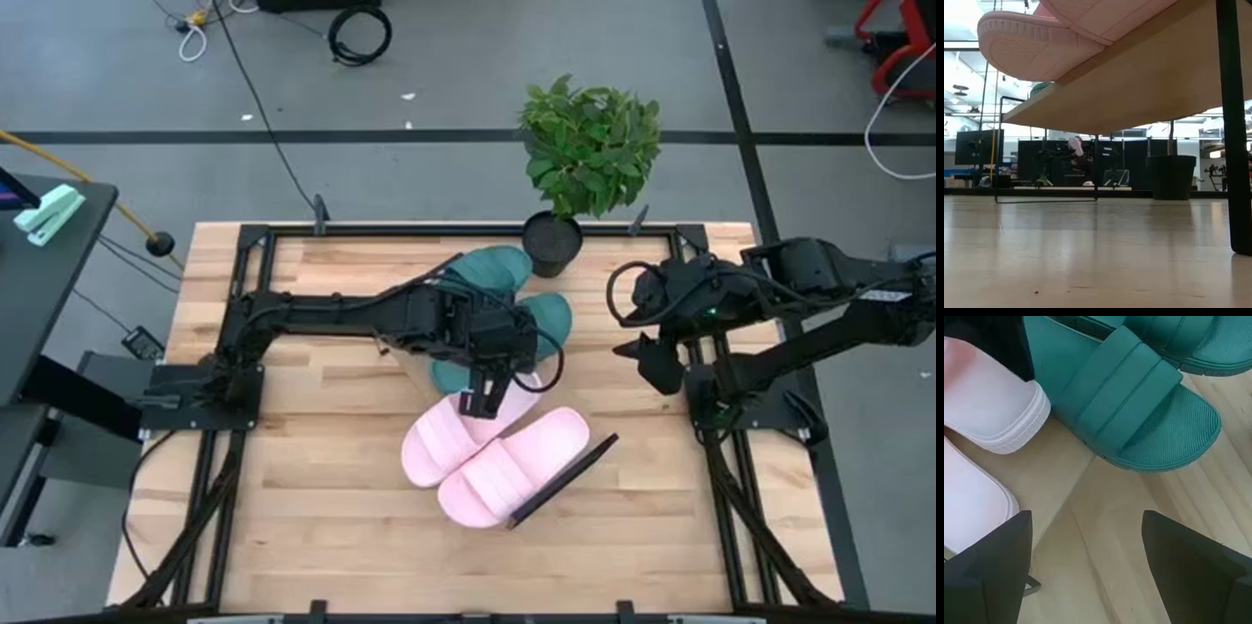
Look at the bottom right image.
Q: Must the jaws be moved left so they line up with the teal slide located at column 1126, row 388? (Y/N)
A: N
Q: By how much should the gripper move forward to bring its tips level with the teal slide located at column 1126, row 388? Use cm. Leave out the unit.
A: 15.5
